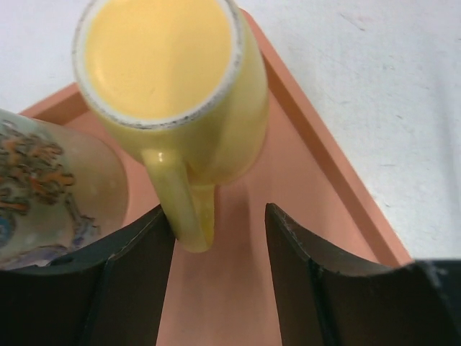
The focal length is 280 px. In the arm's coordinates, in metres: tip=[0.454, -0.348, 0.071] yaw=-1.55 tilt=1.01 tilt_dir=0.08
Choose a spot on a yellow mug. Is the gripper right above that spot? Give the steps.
Yellow mug: at (173, 87)
Spot straight below the gripper: (219, 208)
Error right in the image ≈ -0.003 m
Error up in the image ≈ 0.034 m
Image right, in the arm's axes = (cos(yaw), sin(yaw)) = (cos(-1.55), sin(-1.55)) = (0.021, -1.000)
Image up, in the arm's axes = (-sin(yaw), cos(yaw)) = (1.000, 0.021)
Move = error right × image right + error up × image up = -0.003 × (0.021, -1.000) + 0.034 × (1.000, 0.021) = (0.034, 0.004) m
New position = tip + move = (0.454, -0.348) + (0.034, 0.004) = (0.488, -0.344) m
Distance to move = √(0.034² + 0.004²) = 0.034 m
Lined up (within 0.02 m)? 0.034 ≥ 0.02, so no
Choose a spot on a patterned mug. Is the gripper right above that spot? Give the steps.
Patterned mug: at (50, 188)
Spot straight below the gripper: (219, 208)
Error right in the image ≈ -0.063 m
Error up in the image ≈ 0.007 m
Image right, in the arm's axes = (cos(yaw), sin(yaw)) = (cos(-1.55), sin(-1.55)) = (0.021, -1.000)
Image up, in the arm's axes = (-sin(yaw), cos(yaw)) = (1.000, 0.021)
Move = error right × image right + error up × image up = -0.063 × (0.021, -1.000) + 0.007 × (1.000, 0.021) = (0.006, 0.063) m
New position = tip + move = (0.454, -0.348) + (0.006, 0.063) = (0.460, -0.285) m
Distance to move = √(0.006² + 0.063²) = 0.063 m
Lined up (within 0.02 m)? 0.063 ≥ 0.02, so no
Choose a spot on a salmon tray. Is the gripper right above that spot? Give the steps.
Salmon tray: at (317, 179)
Spot straight below the gripper: (219, 208)
Error right in the image ≈ 0.057 m
Error up in the image ≈ 0.020 m
Image right, in the arm's axes = (cos(yaw), sin(yaw)) = (cos(-1.55), sin(-1.55)) = (0.021, -1.000)
Image up, in the arm's axes = (-sin(yaw), cos(yaw)) = (1.000, 0.021)
Move = error right × image right + error up × image up = 0.057 × (0.021, -1.000) + 0.020 × (1.000, 0.021) = (0.021, -0.057) m
New position = tip + move = (0.454, -0.348) + (0.021, -0.057) = (0.475, -0.405) m
Distance to move = √(0.021² + (-0.057)²) = 0.061 m
Lined up (within 0.02 m)? 0.061 ≥ 0.02, so no
